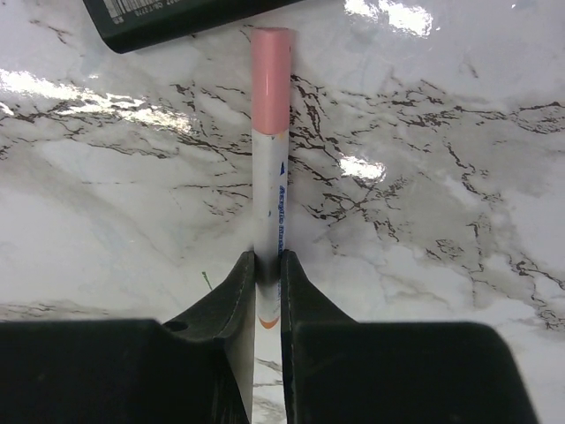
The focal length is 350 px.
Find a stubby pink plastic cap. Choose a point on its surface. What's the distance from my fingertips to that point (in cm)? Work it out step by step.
Where the fingertips would meet: at (270, 259), depth: about 14.9 cm
Stubby pink plastic cap: at (269, 41), depth: about 10.1 cm
Forward = object depth - fingertip depth = 10.1 - 14.9 = -4.8 cm
Right of the fingertips: about 0.2 cm
Down from the fingertips: about -7.0 cm
Distance = sqrt(forward^2 + right^2 + down^2) = sqrt((-4.8)^2 + 0.2^2 + (-7.0)^2) = 8.5 cm
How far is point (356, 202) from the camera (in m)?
0.137
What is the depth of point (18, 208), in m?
0.142
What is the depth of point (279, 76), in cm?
10.6
